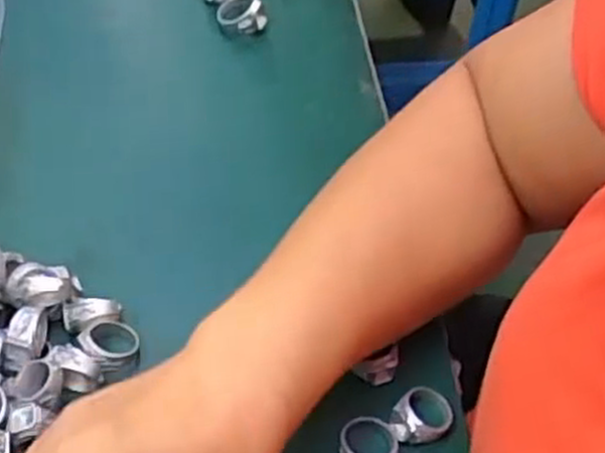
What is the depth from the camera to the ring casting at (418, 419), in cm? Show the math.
Opposite edges: (390, 416), (455, 416)
Actual size across the view ≈ 2.9 cm
Size in pixels = 455 - 390 = 65 px
Focal length ≈ 780 px
Distance = focal length × actual size / size in pixels = 780 × 2.9 / 65 = 34.8 cm
